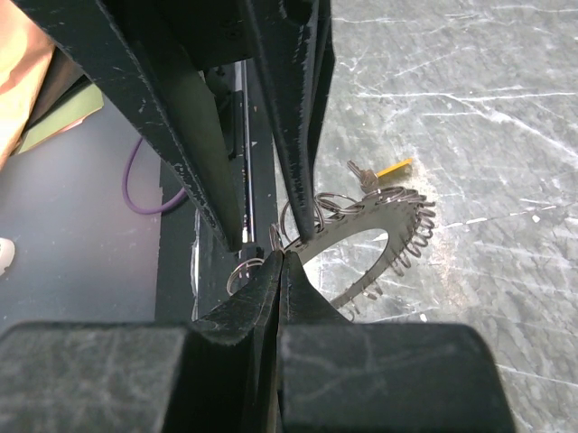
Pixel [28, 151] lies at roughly 607 millimeters from the camera.
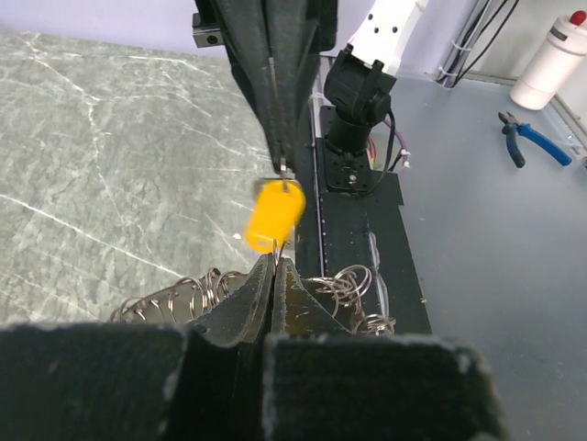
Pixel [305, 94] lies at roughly 189 millimeters from the camera.
